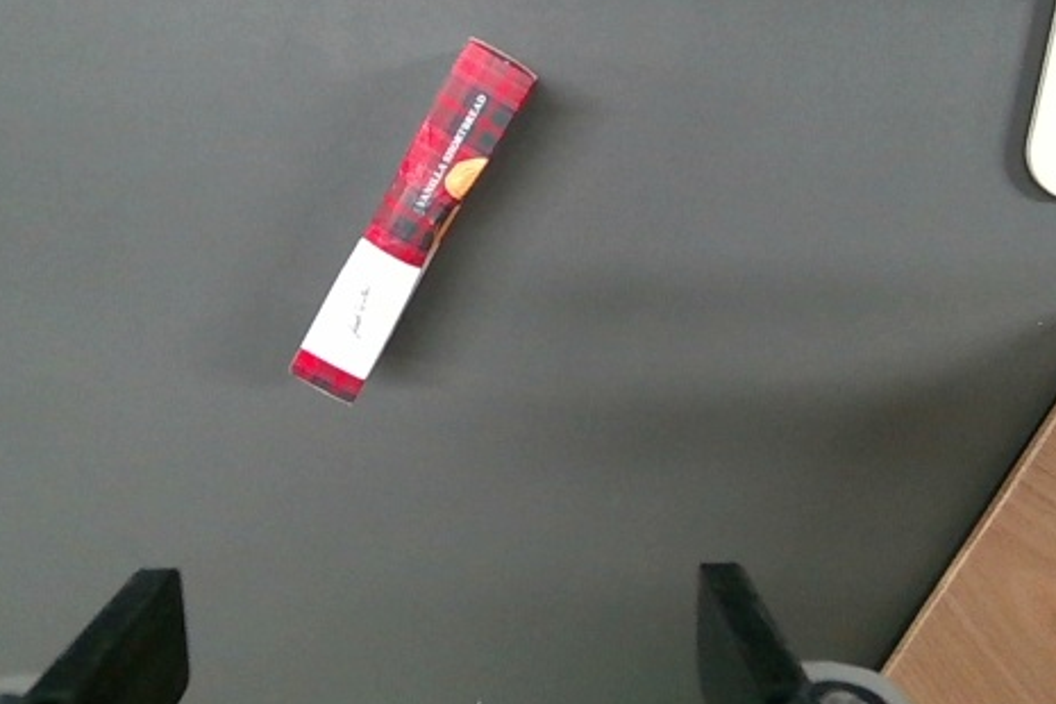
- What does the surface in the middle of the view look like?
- Plain, flat and dark grey
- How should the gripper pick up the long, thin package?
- Gently, across its narrow sides
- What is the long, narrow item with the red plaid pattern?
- It is a box of vanilla shortbread.
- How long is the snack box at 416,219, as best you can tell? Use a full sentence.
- The longest measurement of the snack box at 416,219 is around 21.0 cm.
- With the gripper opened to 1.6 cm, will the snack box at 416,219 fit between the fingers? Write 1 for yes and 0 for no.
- 0
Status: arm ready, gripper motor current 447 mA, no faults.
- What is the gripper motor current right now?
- 447 mA
